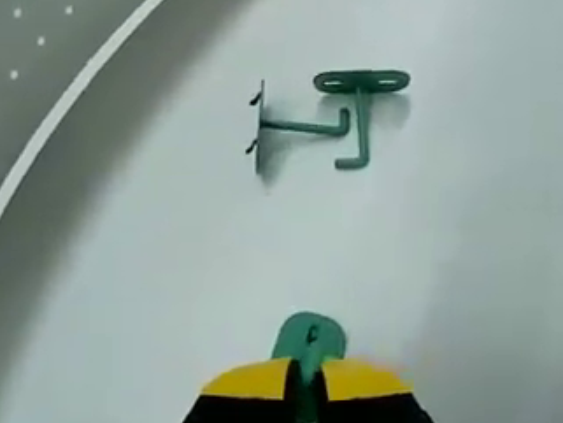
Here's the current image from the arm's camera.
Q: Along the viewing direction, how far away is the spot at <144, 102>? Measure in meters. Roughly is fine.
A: 0.20 meters, roughly.
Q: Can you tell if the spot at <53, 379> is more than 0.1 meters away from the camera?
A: yes
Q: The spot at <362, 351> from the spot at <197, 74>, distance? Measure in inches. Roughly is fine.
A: Somewhere around 7 inches.
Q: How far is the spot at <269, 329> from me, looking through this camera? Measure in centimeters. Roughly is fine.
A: The spot at <269, 329> sits about 14 centimeters away.
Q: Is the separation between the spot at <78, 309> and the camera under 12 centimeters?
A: no
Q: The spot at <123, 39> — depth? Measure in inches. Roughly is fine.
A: The spot at <123, 39> sits about 9 inches away.
